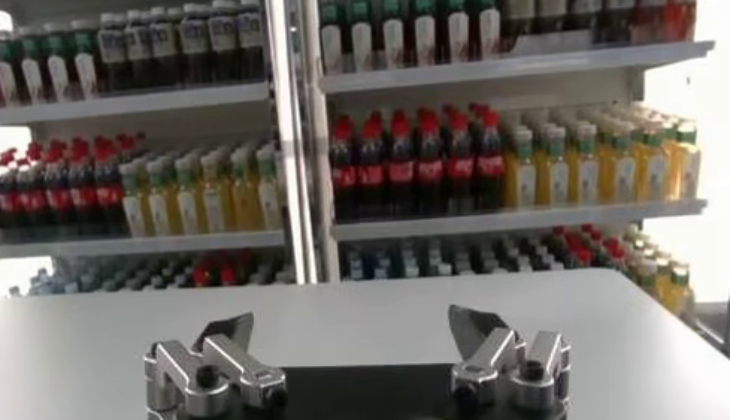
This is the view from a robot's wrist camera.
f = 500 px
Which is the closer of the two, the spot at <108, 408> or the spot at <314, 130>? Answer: spot at <108, 408>
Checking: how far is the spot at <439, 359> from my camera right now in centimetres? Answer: 49.3
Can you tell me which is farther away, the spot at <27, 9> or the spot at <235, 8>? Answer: spot at <27, 9>
